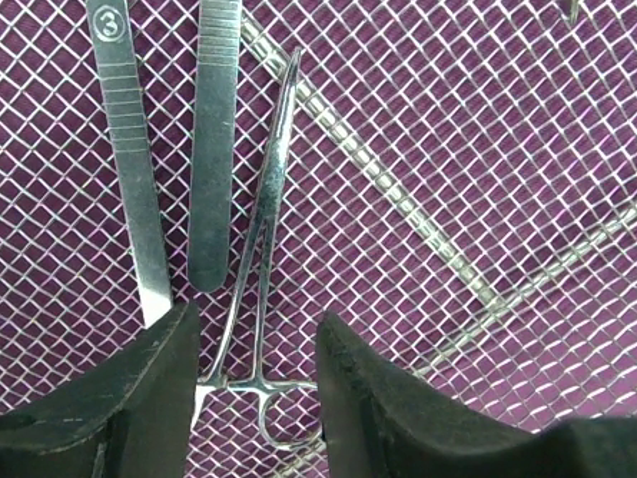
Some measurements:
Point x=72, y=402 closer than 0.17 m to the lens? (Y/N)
Y
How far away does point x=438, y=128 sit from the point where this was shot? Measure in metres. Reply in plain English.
The distance from the camera to point x=438, y=128 is 0.155 m.
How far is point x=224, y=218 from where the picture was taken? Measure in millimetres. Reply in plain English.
Relative to the camera, point x=224, y=218 sits at a depth of 150 mm.
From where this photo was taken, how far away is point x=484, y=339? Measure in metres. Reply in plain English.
The estimated depth of point x=484, y=339 from the camera is 0.185 m.
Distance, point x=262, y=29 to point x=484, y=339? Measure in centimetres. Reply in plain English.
As the crow flies, point x=262, y=29 to point x=484, y=339 is 11.7 cm.
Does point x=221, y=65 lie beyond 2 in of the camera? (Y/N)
Y
